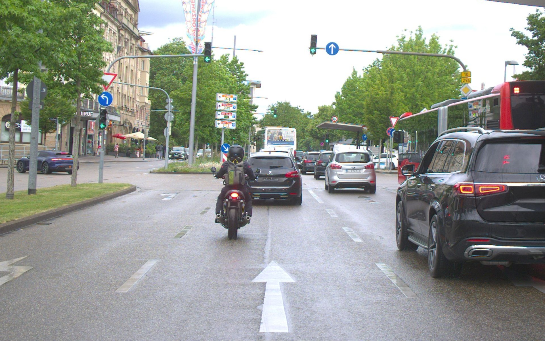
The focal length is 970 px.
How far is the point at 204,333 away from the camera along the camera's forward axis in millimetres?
8216

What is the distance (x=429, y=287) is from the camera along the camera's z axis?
11115 millimetres

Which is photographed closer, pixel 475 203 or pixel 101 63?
pixel 475 203

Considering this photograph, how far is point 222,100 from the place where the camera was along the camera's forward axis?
6493cm

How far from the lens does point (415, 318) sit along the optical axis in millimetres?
9161

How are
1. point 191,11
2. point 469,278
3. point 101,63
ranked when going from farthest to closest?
point 191,11
point 101,63
point 469,278

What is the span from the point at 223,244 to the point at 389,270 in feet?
12.7

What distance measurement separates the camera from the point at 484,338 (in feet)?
26.8

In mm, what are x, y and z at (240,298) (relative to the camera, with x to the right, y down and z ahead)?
(-317, 1382, 10290)

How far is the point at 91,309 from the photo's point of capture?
370 inches

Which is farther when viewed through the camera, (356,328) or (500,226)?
(500,226)

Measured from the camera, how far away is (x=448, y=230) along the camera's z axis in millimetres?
10960

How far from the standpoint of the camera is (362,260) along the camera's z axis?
1388 cm

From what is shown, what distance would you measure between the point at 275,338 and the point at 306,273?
14.0 ft

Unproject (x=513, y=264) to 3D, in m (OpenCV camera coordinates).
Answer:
(2.63, 1.05, 10.50)

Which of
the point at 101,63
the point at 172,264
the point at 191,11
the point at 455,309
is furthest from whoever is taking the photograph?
the point at 191,11

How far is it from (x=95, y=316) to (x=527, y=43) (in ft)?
165

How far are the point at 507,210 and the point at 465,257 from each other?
2.28 ft

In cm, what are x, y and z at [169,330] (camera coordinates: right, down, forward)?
(-87, 139, 835)

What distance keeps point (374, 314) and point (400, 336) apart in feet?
3.64

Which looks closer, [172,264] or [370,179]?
[172,264]

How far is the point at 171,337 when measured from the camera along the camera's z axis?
318 inches

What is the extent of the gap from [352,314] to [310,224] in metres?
11.1
